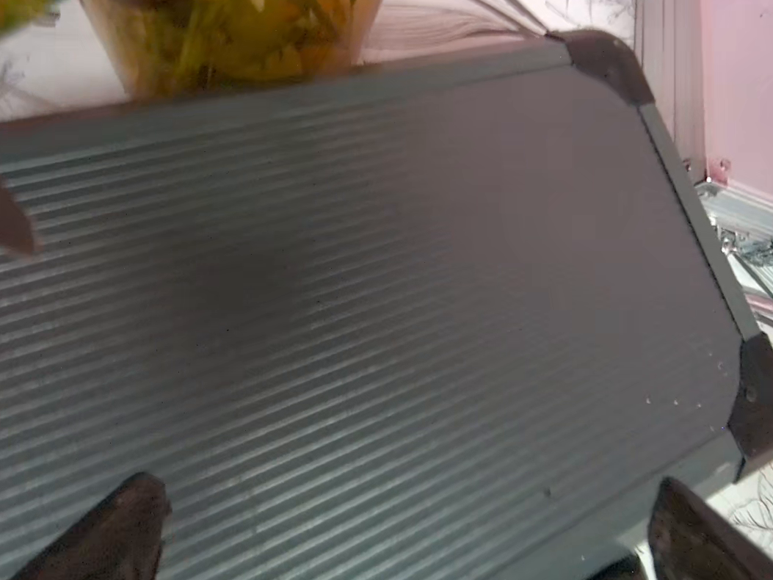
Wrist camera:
Horizontal alignment with the large black case located at 374,302 requires moving which way, left or right?
left
In tool terms, how much left/right and up/down until the tool tip points at the silver case located at 771,63, in centimeters?
25.7 cm right and 2.6 cm up
What distance along the pointing axis separates the jaws from the large black case located at 374,302, in centimeters?
8.7 cm
